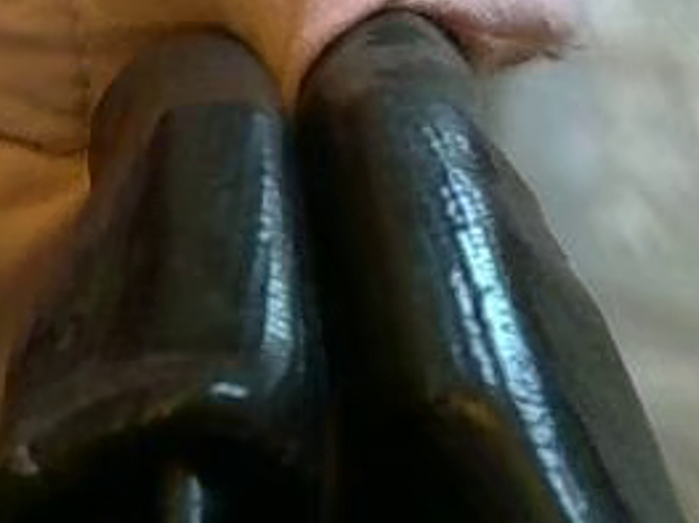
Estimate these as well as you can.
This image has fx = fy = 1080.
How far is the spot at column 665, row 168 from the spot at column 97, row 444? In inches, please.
About 18.2 inches.

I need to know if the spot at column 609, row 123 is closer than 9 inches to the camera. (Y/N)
N.

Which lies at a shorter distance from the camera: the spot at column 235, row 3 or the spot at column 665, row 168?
The spot at column 235, row 3.

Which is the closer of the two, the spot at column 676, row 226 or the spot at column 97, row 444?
The spot at column 97, row 444.

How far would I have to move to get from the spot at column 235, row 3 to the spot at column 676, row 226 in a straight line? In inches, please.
About 16.9 inches.

